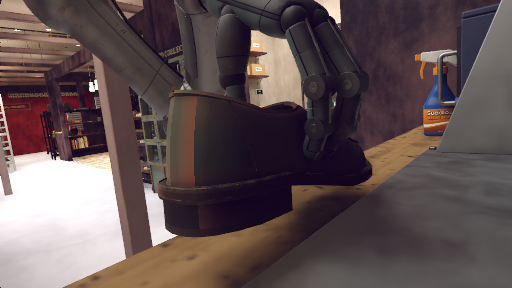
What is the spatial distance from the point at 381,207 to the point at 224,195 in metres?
0.19

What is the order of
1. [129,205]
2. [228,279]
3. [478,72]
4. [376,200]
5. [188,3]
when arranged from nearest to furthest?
[228,279], [376,200], [188,3], [478,72], [129,205]

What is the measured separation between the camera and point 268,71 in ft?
18.05

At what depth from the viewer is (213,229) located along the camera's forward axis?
0.562 ft

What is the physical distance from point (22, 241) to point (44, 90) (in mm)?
11321

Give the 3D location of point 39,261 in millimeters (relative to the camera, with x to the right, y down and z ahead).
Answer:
(-1666, 904, 2177)

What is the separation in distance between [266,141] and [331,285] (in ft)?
0.33

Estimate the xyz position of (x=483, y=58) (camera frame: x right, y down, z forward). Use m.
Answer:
(0.360, -0.135, 0.447)

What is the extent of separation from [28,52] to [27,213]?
421.5 cm

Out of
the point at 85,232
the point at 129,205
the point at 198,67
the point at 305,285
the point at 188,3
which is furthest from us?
the point at 85,232

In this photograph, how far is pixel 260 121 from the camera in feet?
0.63

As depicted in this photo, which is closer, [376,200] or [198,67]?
[376,200]

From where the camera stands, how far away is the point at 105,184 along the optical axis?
4.58 metres

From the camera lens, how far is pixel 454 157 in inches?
18.21

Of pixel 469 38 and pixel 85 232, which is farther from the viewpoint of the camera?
pixel 85 232

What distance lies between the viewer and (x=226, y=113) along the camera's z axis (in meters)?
0.18

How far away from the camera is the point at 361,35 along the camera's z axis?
6.607 feet

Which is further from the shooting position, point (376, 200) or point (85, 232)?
point (85, 232)

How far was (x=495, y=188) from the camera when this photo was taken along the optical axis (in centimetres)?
30.9

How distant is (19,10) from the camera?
5.29 metres

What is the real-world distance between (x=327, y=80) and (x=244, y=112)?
0.214 ft

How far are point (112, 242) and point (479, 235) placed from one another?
269.1 centimetres

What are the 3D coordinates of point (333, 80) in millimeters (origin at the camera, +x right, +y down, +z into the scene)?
(56, -46, 206)
